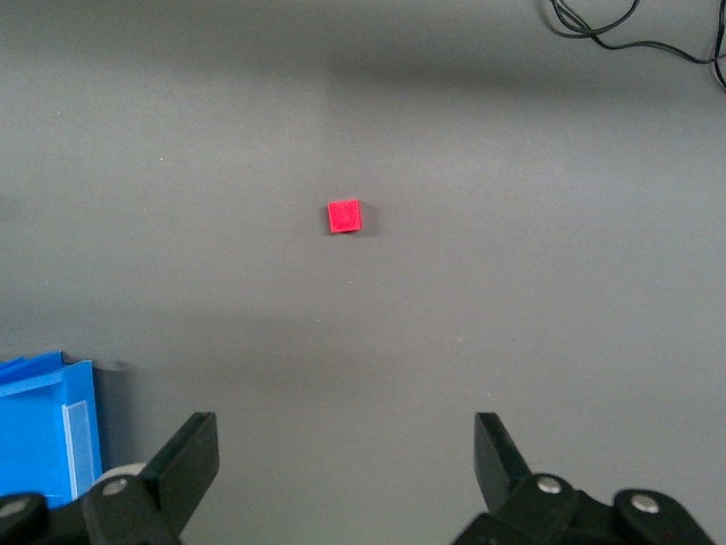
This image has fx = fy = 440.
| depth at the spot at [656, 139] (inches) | 21.3 |
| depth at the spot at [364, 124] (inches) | 21.9 |
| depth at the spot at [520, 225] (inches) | 22.2 |
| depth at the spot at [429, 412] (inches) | 23.8 |
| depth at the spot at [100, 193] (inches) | 23.1 |
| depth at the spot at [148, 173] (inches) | 22.8 |
